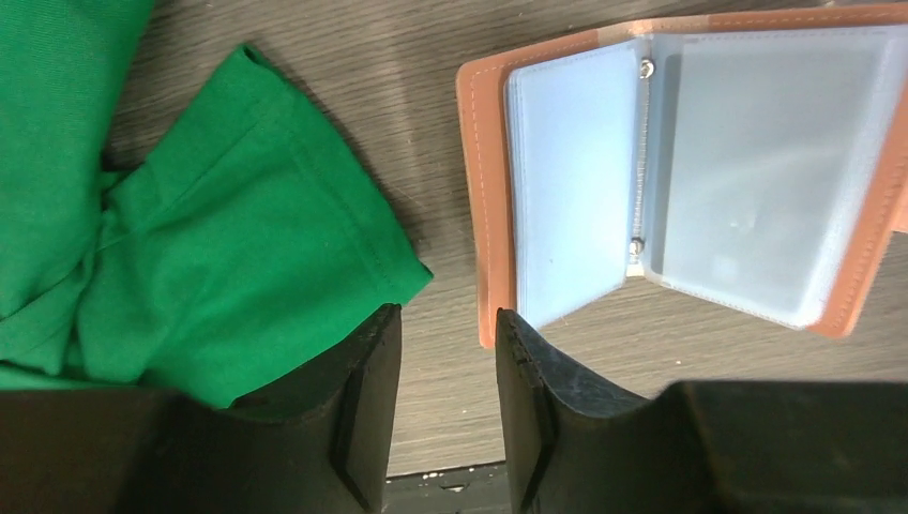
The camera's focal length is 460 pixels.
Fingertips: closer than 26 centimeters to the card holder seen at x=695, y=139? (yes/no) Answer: Yes.
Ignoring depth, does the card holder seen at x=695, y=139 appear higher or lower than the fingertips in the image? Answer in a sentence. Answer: The card holder seen at x=695, y=139 is higher in the image.
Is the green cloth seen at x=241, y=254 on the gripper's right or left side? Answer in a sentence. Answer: That's left.
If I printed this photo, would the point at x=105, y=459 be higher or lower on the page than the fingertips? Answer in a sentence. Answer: The point at x=105, y=459 is lower in the photo.
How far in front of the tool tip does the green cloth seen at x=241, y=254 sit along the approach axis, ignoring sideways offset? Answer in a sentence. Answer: It's 3.9 centimeters.
